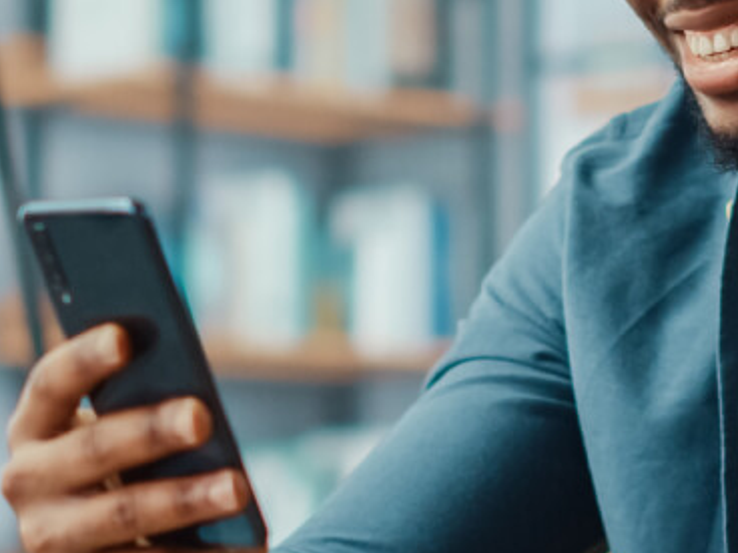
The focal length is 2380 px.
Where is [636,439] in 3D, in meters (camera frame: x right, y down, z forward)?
(0.14, 0.09, 1.27)

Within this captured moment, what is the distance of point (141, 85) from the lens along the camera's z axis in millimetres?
3528

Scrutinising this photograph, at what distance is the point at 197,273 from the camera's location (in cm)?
372

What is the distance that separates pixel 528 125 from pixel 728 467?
3.14m

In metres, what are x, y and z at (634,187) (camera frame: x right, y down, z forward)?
(0.15, -0.05, 1.35)

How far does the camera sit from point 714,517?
1.25 metres

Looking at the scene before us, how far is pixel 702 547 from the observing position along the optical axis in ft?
4.08

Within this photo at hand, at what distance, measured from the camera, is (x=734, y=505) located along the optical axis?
1.22 metres

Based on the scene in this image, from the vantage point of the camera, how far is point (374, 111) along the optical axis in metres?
3.88

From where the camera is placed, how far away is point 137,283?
99cm

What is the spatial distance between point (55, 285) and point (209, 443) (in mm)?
96

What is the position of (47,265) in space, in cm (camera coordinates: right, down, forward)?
(-13, 0, 103)

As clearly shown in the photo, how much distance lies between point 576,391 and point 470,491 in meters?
0.08

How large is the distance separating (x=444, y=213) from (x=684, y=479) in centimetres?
271

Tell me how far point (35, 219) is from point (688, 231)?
459mm

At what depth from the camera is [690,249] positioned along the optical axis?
4.33 ft

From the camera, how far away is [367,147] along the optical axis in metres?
4.15
